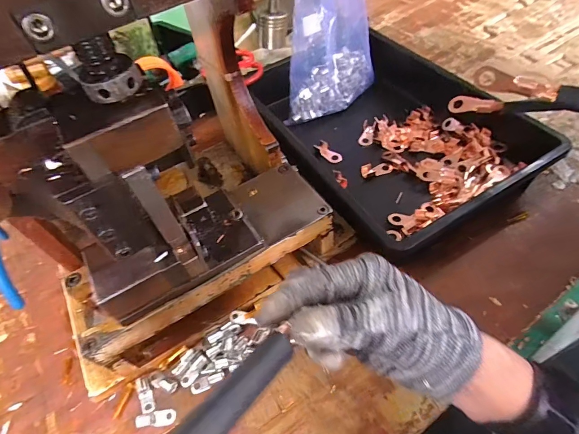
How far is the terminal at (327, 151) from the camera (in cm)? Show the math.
Endpoints: (320, 141), (342, 160)
True size ≈ 4.0 cm
Size in the image = sqrt((342 - 320)^2 + (160 - 141)^2) = 29 px
Focal length ≈ 360 px
Depth = focal length * true size / size in the image = 360 * 4.0 / 29 = 49.7 cm
